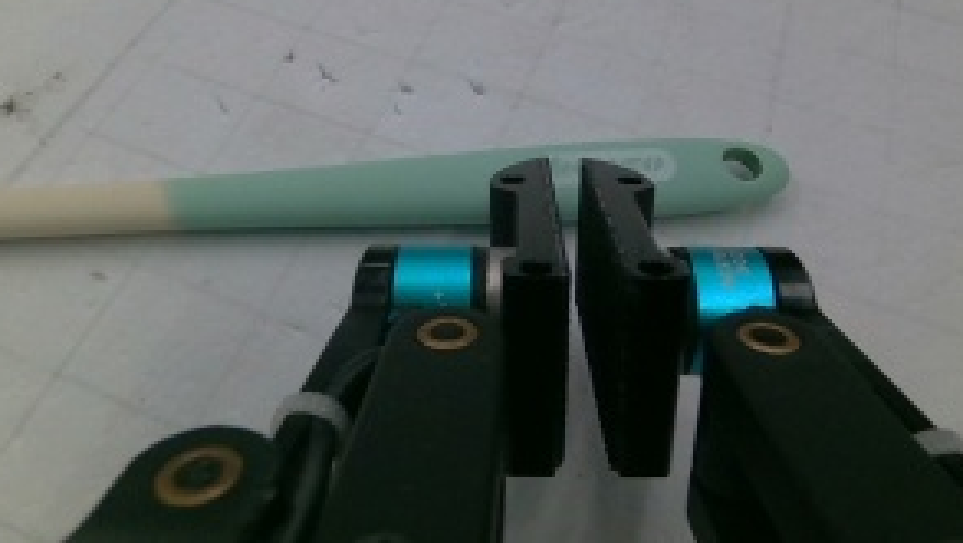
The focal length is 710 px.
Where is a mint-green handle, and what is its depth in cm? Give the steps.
Position in the image: (714, 176)
Edge pixels: (475, 152), (478, 221)
Apparent size = √((478 - 475)² + (221 - 152)²) = 69 px
True size ≈ 1.1 cm
Distance = focal length × true size / apparent size = 710 × 1.1 / 69 = 11.3 cm
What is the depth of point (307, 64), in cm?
14.0
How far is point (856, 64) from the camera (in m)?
0.153
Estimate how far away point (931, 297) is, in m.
0.123
